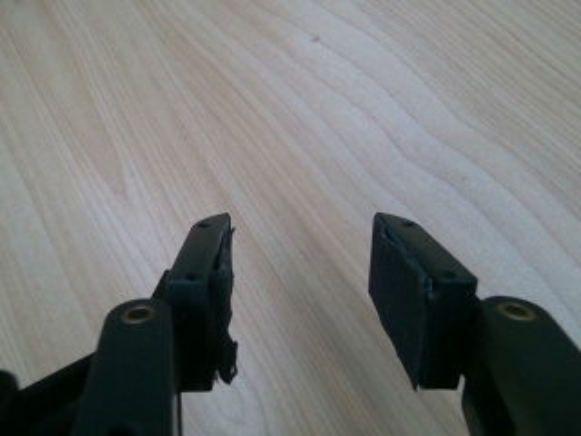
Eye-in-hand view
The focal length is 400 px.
How far away does the spot at pixel (344,246) sit from the point where this was shot? (Unit: m) Return JSON.
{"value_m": 0.154}

Estimate the true distance between the spot at pixel (523,209) and the spot at pixel (344,246). (Unit: m) Return JSON.
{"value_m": 0.068}

Order the spot at pixel (364,396) and the spot at pixel (374,80) by distance to the camera: which is closest? Return JSON.
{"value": "spot at pixel (364,396)"}

More than 0.1m between the camera and the spot at pixel (269,64)? Return JSON.
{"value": true}

In this picture, how far from the camera is the spot at pixel (523,209)? (Unit: m) Return JSON.
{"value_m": 0.152}

The spot at pixel (364,396) from the spot at pixel (26,104), distance? (Unit: m) Return JSON.
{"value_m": 0.206}

What's the depth to the spot at pixel (434,33)? (Unit: m) Return JSON.
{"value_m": 0.178}

Give me the depth of the spot at pixel (26,104). (Unit: m) Return JSON.
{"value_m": 0.191}

